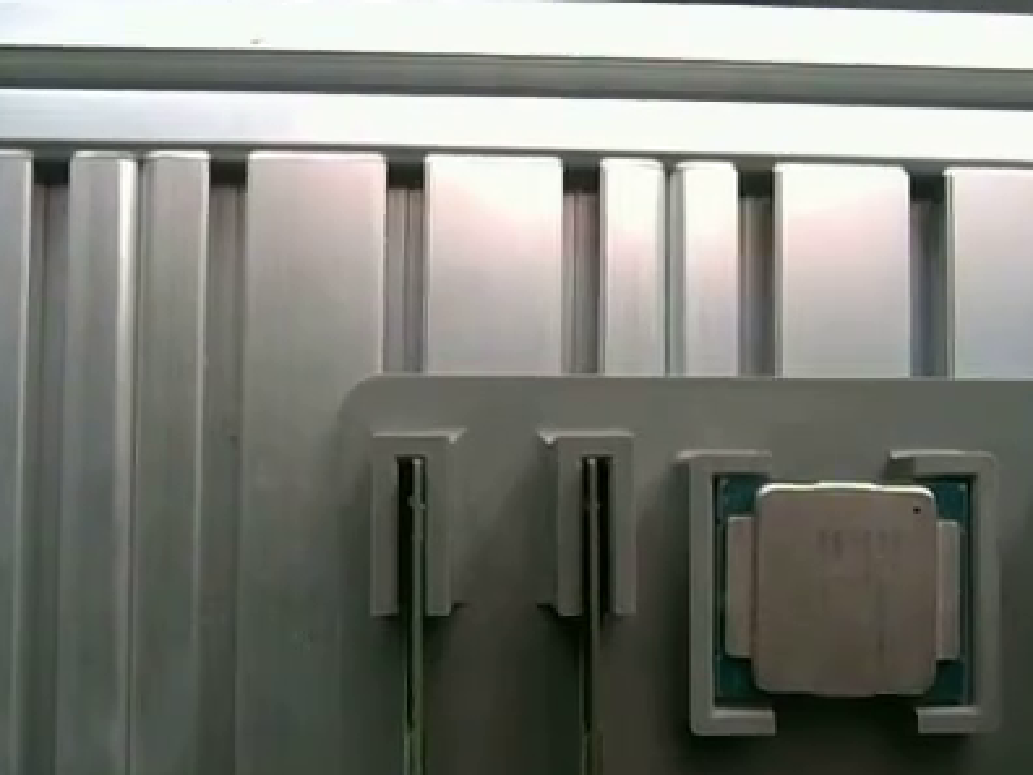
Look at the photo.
1. width of the square silver processor? (in m)
about 0.039 m
2. Could you estimate how far the square silver processor is from the camera? (in m)
about 0.208 m
